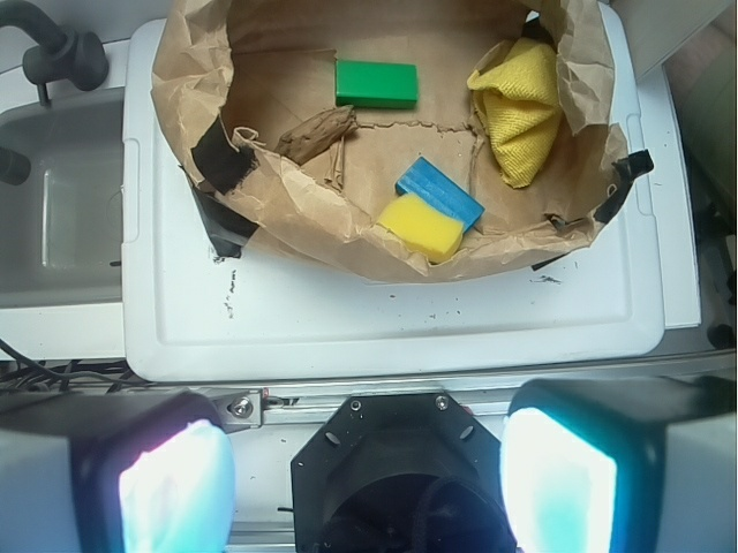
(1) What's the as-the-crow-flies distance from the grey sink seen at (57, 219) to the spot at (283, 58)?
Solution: Best guess: 23.0 cm.
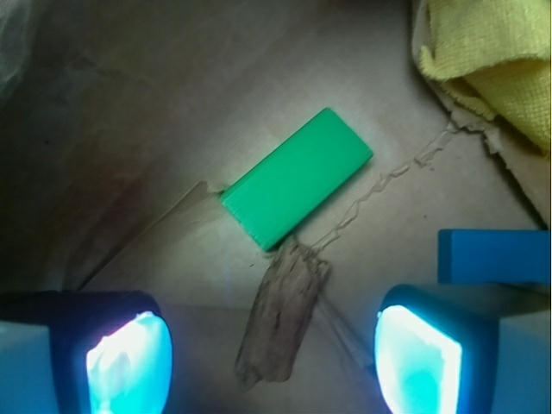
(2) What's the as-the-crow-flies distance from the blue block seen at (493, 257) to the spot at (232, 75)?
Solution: Best guess: 13.5 cm.
